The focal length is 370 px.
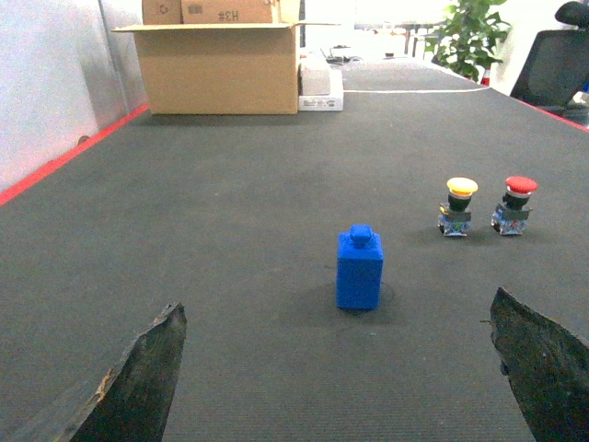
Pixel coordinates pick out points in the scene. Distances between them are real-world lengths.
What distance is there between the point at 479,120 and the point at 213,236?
0.887 m

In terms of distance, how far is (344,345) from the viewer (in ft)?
1.213

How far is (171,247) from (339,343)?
0.926ft

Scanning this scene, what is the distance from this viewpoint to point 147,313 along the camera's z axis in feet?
1.350

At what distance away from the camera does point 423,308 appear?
41.0 cm

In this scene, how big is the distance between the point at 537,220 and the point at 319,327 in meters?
0.400

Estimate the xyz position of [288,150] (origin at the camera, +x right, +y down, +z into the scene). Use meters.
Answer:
(-0.033, -0.184, 0.862)

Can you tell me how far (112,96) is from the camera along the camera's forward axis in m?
1.092

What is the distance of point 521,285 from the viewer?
0.438m

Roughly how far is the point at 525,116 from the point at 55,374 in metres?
1.263

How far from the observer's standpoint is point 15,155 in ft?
2.420

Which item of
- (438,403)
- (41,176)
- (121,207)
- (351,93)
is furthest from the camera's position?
(351,93)

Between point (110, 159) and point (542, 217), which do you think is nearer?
point (542, 217)

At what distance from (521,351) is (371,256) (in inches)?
11.25

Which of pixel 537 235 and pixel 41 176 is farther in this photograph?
pixel 41 176

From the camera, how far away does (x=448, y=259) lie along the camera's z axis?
1.590 ft

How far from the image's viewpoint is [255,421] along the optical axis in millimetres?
306

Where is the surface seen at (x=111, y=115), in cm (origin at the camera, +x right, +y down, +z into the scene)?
(-55.8, -33.5, 108.3)

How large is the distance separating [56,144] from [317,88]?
0.715 meters

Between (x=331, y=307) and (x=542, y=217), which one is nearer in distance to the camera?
(x=331, y=307)

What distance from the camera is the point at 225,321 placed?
400 mm

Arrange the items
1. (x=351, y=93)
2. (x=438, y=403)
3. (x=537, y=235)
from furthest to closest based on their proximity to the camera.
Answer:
(x=351, y=93) → (x=537, y=235) → (x=438, y=403)

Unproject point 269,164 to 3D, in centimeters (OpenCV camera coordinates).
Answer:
(-7.1, -14.0, 79.4)
